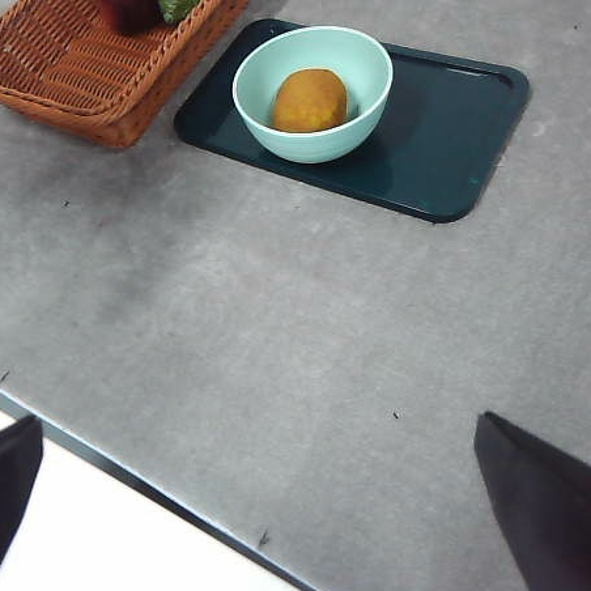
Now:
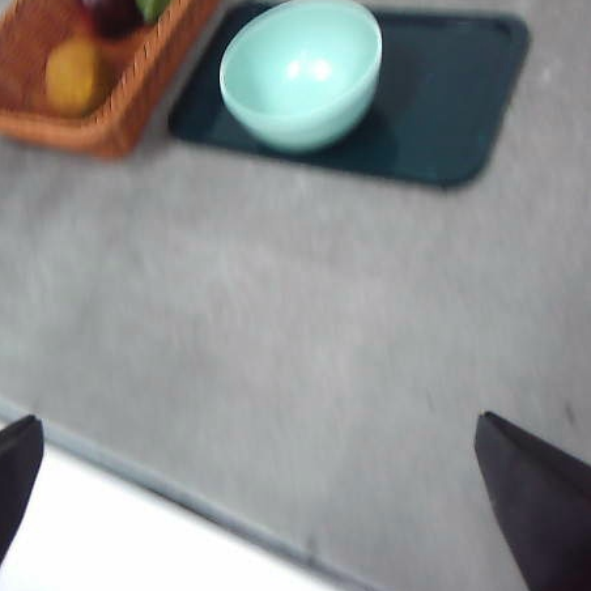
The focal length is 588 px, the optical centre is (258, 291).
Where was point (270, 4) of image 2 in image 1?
[289, 26]
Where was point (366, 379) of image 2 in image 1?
[337, 389]
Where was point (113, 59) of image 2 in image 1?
[129, 55]
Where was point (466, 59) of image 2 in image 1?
[466, 104]
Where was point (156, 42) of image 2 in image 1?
[173, 45]
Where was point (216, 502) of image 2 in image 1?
[174, 492]
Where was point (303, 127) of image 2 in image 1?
[307, 142]
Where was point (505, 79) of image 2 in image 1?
[500, 127]
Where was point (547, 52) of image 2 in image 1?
[542, 109]
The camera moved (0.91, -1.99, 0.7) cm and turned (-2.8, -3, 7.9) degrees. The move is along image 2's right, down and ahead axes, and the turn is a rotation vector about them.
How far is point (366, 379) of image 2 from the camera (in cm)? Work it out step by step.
Same point in image 1: (337, 389)
Lens distortion: small
Without the rotation = (337, 389) rotated by (2.8, 3, -7.9) degrees = (379, 347)
Parallax in y = 347 - 379 = -32 px
Pixels from centre = 347 - 291 = 56 px
Depth = (focal length * move down - pixels from centre * move ahead) / parallax = (588 * (-1.99) - 56 * 0.7) / (-32) = (-1170.12 - 39.2) / (-32) = -1209.32 / (-32) = 37.8 cm
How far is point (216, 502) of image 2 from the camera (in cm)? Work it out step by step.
Same point in image 1: (174, 492)
Lens distortion: small
Without the rotation = (174, 492) rotated by (2.8, 3, -7.9) degrees = (232, 467)
Parallax in y = 467 - 502 = -35 px
Pixels from centre = 467 - 291 = 176 px
Depth = (focal length * move down - pixels from centre * move ahead) / parallax = (588 * (-1.99) - 176 * 0.7) / (-35) = (-1170.12 - 123.2) / (-35) = -1293.32 / (-35) = 37.0 cm
